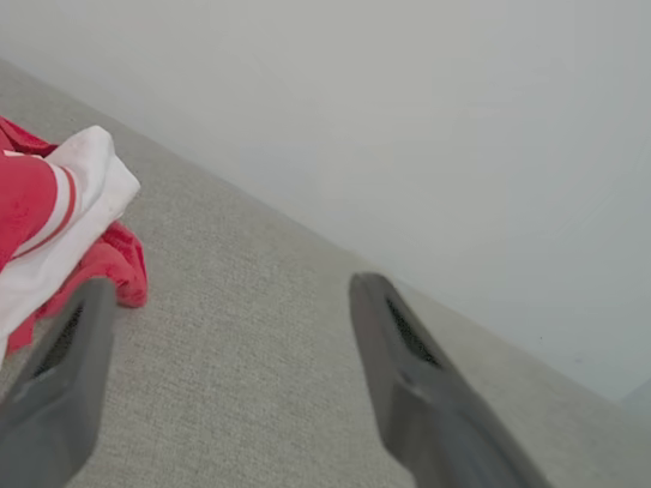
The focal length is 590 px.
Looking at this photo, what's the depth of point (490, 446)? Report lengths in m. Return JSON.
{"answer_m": 0.074}
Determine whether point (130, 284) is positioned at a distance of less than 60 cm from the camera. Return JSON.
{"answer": true}
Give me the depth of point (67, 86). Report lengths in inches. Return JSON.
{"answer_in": 19.5}
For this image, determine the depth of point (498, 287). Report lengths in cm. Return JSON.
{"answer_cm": 69.4}
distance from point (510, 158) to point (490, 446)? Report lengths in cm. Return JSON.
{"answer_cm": 56.3}
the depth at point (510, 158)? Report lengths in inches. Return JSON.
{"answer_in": 23.8}
